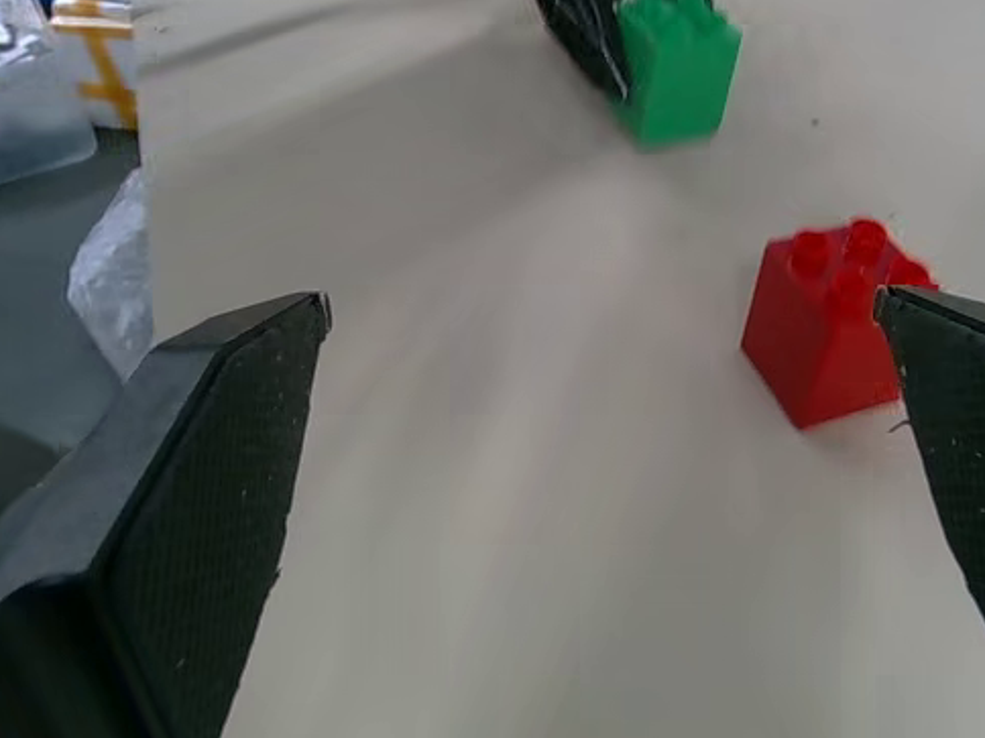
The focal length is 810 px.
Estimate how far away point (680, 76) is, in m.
0.27
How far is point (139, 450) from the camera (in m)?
0.06
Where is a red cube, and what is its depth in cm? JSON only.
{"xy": [813, 338], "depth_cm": 18.4}
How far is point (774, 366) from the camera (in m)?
0.20
